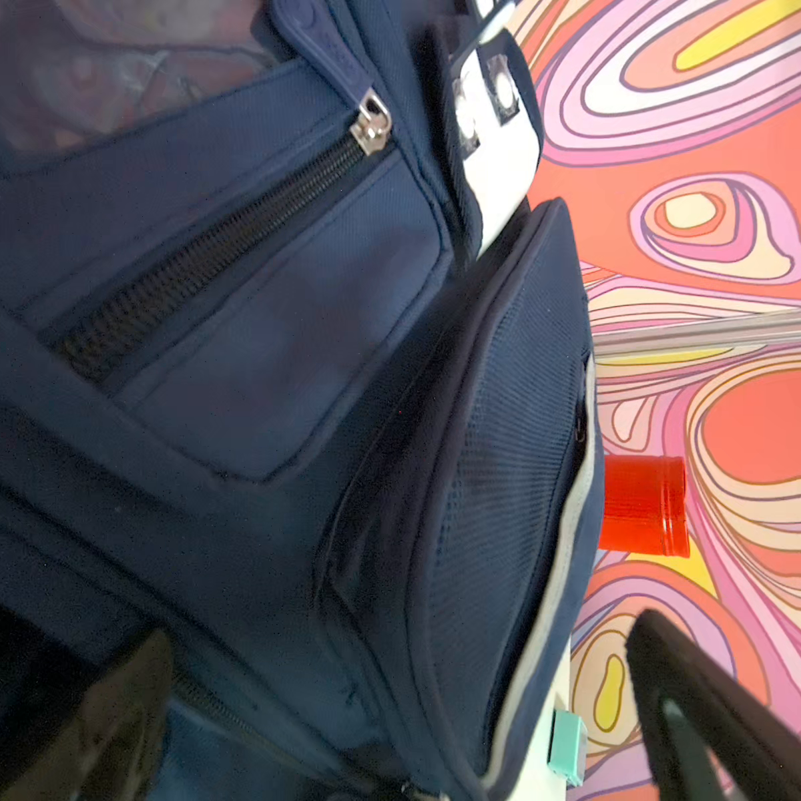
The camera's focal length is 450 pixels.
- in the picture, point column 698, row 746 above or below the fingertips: below
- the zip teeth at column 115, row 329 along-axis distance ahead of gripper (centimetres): 1.2
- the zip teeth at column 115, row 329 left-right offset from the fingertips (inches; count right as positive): -1.8
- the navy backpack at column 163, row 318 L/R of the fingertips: left
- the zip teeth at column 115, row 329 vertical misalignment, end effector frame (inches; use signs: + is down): -2.5
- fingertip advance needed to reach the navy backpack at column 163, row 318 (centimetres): 1.8
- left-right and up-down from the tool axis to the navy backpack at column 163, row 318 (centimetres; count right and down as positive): [-4.1, -6.2]
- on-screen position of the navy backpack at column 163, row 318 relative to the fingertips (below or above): above
